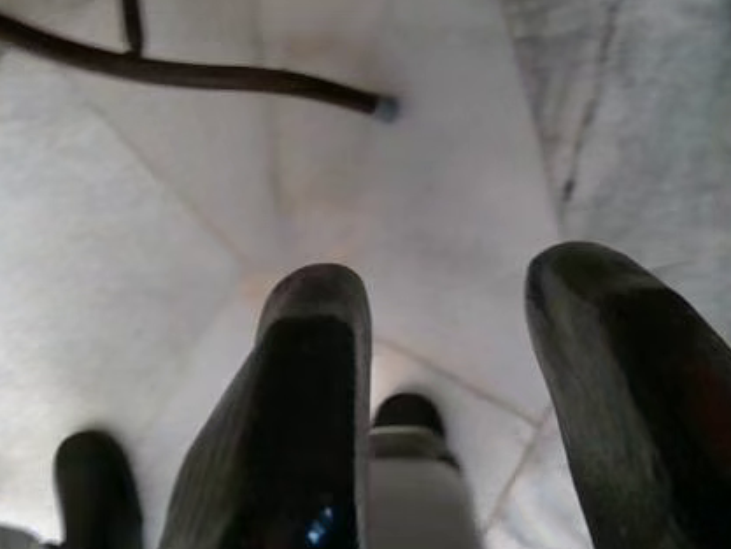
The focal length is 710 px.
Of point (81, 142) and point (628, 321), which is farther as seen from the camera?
point (81, 142)

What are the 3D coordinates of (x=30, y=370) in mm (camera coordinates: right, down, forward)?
(-315, 91, 671)

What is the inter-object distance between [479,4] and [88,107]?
1.289 ft

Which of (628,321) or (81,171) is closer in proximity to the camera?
(628,321)

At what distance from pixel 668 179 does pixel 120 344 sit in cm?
53.5

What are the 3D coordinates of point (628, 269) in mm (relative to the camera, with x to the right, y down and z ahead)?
(33, -1, 87)

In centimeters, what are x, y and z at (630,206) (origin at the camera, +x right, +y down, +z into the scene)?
(24.6, -6.3, 65.3)

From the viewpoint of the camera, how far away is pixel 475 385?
0.641 metres

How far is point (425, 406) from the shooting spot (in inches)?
24.97

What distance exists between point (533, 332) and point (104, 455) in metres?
0.627

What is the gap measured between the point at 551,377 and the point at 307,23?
0.658m

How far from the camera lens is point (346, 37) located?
27.14 inches

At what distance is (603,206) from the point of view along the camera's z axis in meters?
0.655

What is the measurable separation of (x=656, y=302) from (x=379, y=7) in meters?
0.669

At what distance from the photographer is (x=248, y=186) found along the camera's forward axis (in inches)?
26.70

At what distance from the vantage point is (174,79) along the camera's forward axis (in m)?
0.568

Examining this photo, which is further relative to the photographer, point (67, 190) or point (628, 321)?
point (67, 190)

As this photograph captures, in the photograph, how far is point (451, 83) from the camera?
0.679m

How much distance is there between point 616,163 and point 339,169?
25.9 cm

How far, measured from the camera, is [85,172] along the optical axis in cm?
69.0

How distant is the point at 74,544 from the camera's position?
0.601 metres
